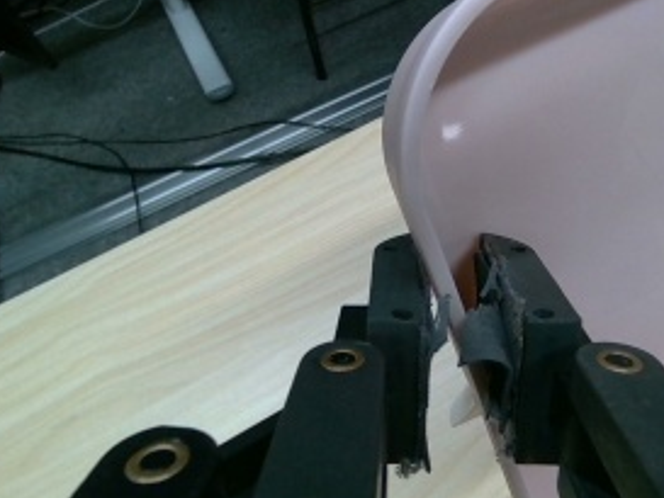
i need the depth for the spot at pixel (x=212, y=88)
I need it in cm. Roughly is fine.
133 cm
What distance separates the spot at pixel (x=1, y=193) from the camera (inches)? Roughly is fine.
52 in
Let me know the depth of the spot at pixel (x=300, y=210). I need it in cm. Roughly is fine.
37 cm
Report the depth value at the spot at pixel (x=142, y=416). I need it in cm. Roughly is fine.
32 cm
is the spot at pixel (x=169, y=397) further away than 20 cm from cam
yep
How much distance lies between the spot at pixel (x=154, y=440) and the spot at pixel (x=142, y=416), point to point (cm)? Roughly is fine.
28 cm
